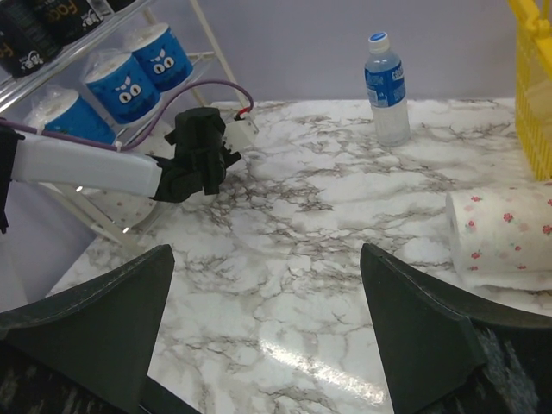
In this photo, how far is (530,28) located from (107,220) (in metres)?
0.71

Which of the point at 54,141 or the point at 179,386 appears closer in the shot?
the point at 54,141

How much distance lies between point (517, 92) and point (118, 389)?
634 mm

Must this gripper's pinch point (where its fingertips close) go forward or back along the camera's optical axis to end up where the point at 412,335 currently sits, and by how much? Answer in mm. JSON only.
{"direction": "back", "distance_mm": 57}

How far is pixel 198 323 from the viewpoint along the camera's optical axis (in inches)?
22.05

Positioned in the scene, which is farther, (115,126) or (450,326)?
(115,126)

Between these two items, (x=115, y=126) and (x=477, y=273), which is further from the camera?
(x=115, y=126)

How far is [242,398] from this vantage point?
458 mm

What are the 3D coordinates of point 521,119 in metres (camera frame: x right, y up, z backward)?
(0.380, 0.140, -0.523)

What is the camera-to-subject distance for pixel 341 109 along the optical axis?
0.80m

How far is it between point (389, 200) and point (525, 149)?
0.22 metres

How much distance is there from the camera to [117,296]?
3.91 inches

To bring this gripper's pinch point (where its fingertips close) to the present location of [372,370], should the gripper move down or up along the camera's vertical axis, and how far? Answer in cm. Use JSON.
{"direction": "down", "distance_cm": 18.4}

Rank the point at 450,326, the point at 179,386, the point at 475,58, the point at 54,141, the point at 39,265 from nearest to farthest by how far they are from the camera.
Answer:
the point at 450,326 → the point at 54,141 → the point at 179,386 → the point at 475,58 → the point at 39,265

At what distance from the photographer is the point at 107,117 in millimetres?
682

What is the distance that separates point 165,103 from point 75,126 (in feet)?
0.58

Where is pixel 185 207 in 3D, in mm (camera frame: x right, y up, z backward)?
(-212, 3, -769)

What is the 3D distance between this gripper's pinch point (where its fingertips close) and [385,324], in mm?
58

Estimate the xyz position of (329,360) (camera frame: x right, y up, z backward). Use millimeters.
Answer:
(68, -203, -450)

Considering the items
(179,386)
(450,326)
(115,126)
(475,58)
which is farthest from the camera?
(115,126)

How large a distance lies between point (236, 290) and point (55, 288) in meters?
0.47

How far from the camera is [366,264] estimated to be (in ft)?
0.46

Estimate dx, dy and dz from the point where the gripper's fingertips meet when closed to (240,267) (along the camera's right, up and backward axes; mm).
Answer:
(-61, -85, -454)

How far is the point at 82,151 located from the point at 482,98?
2.324 feet

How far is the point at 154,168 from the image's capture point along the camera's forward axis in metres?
0.50

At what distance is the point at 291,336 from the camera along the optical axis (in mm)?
489

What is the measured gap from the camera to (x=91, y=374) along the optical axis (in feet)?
0.28
